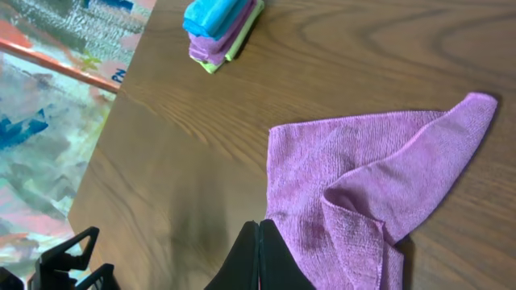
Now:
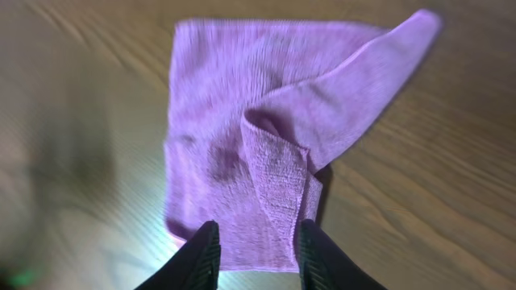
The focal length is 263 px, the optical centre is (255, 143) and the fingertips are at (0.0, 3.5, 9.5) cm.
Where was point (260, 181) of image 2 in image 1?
[341, 250]
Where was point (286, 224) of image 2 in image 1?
out of view
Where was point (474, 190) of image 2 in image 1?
out of view
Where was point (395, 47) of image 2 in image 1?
[453, 126]
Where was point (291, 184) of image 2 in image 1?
[369, 253]
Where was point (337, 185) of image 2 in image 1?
[421, 257]
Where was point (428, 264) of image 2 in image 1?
out of view
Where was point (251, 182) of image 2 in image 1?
[335, 251]
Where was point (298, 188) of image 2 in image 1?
[376, 257]
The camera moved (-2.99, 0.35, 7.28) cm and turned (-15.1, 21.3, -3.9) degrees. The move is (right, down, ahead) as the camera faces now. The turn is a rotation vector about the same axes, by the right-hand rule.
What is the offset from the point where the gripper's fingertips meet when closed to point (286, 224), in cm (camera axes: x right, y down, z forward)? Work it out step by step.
Same point in image 1: out of view, so can't triangulate
Estimated depth ≈ 26.2 cm
Right of the camera = (x - centre x) · depth / focal length = (286 - 255) · 26.2 / 263 = 3.1 cm
Down from the camera = (y - centre y) · depth / focal length = (224 - 143) · 26.2 / 263 = 8.1 cm
Offset = (right, down, depth) - fingertips = (3.1, 8.1, 26.2) - (0.0, 3.5, 9.5) = (3.1, 4.6, 16.7) cm
Is that point where the fingertips would close? no
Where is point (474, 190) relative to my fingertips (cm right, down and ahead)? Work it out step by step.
Same point in image 1: out of view, so can't triangulate
Estimated depth ≈ 22.6 cm
Right of the camera ≈ 19.1 cm
Down from the camera ≈ 4.1 cm
Offset = (right, down, depth) - fingertips = (19.1, 4.1, 22.6) - (0.0, 3.5, 9.5) = (19.1, 0.6, 13.1) cm
Is that point where the fingertips would close? no
